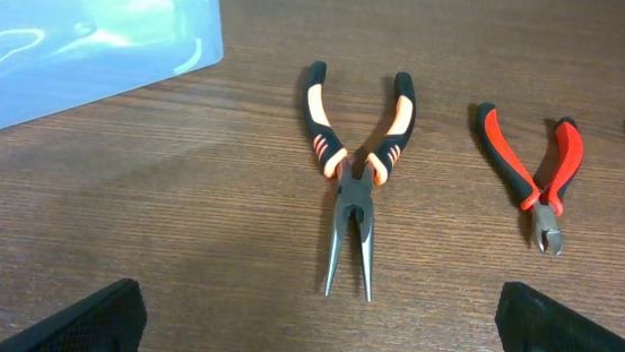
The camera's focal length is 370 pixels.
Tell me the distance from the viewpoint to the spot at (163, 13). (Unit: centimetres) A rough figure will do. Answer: 22 centimetres
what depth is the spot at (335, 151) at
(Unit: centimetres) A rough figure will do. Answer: 22 centimetres
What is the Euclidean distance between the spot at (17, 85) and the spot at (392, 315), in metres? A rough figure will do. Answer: 0.25 metres
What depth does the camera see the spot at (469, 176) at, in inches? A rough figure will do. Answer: 9 inches
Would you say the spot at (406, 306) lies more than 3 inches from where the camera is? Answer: Yes
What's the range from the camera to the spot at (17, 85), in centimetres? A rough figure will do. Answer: 21 centimetres
